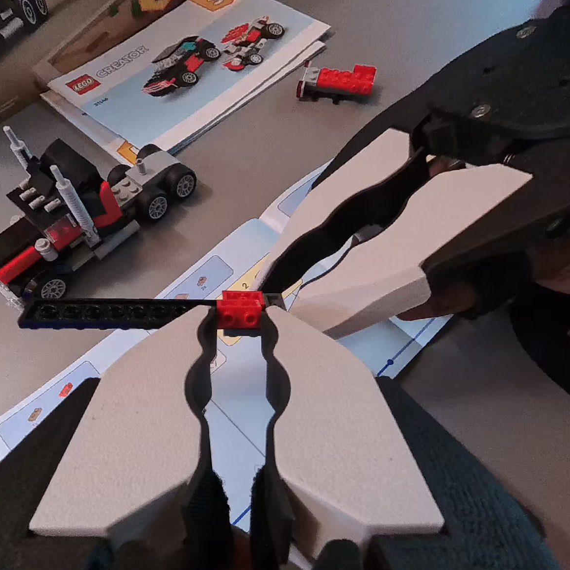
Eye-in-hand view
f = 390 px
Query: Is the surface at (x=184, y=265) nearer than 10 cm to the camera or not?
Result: nope
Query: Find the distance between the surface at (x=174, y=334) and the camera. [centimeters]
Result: about 10.7 cm
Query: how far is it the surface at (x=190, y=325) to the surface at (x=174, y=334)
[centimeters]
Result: about 0.7 cm
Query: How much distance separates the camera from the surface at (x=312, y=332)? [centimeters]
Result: about 11.2 cm
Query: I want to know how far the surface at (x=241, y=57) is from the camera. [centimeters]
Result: about 34.7 cm
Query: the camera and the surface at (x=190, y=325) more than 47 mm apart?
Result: yep
